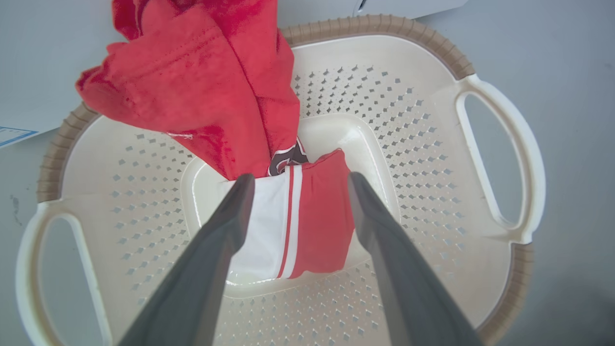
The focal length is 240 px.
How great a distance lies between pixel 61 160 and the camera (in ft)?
0.44

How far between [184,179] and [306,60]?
0.589 ft

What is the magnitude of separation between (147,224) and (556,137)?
0.52m

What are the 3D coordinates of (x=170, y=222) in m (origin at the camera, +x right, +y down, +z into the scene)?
(-0.136, 0.049, 0.235)

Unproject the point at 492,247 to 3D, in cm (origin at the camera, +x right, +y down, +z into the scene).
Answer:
(14.9, 6.1, 18.9)

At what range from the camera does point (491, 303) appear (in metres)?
0.17

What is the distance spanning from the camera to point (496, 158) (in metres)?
0.32

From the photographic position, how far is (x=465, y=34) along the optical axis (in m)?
0.32

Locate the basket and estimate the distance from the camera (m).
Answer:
[410, 119], 0.246 m

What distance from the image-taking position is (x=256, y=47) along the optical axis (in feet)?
0.46

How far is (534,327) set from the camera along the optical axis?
0.32 metres

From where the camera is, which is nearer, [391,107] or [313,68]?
[313,68]

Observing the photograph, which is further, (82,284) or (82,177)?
(82,284)

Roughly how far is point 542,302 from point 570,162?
0.668 feet

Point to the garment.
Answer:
[205,94]

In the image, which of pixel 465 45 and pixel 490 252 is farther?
pixel 465 45

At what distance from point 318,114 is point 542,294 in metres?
0.40

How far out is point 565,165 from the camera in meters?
0.32

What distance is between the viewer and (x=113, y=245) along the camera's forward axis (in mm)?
173
